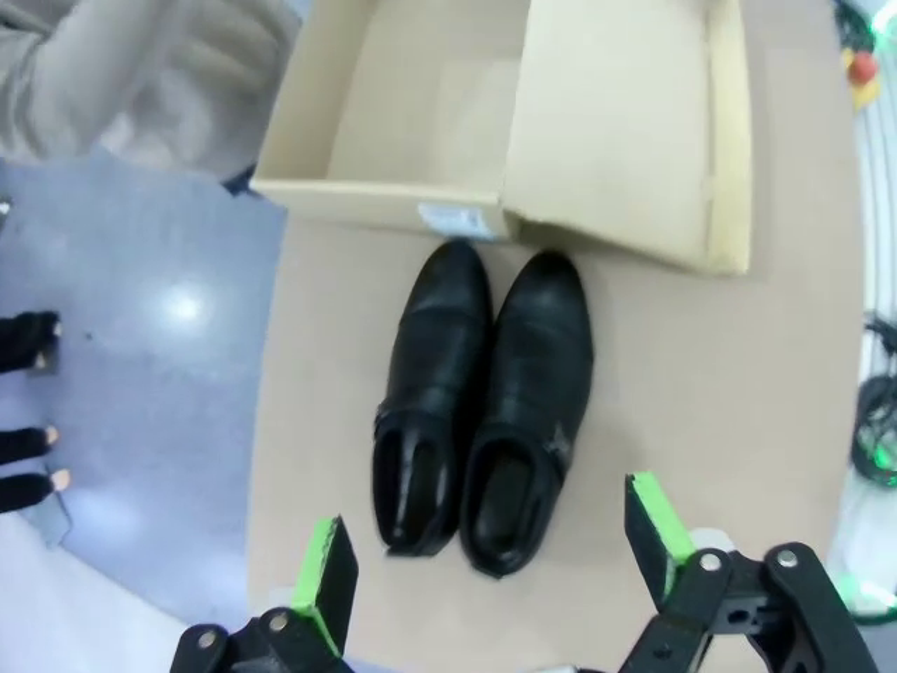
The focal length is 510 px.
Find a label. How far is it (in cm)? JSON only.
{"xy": [453, 220], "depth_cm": 39.8}
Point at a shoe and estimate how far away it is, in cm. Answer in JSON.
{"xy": [543, 351], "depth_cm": 39.5}
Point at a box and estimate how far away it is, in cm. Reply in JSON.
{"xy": [450, 118], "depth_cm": 47.8}
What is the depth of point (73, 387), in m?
1.802
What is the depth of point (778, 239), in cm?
40.5
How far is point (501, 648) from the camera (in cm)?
44.5
